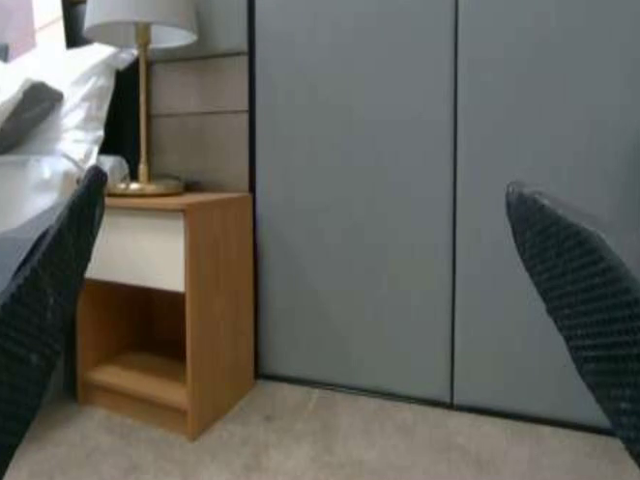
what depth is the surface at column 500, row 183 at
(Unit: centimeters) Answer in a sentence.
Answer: The distance from the camera to the surface at column 500, row 183 is 114.5cm.
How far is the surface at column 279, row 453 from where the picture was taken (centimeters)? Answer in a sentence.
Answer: From the viewpoint of this photo, the surface at column 279, row 453 is 102.3cm away.
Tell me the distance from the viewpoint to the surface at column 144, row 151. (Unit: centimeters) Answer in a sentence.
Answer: Looking through the camera, the surface at column 144, row 151 is about 121.1cm away.
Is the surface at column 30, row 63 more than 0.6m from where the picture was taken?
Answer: Yes.
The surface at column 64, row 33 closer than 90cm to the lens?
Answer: No.
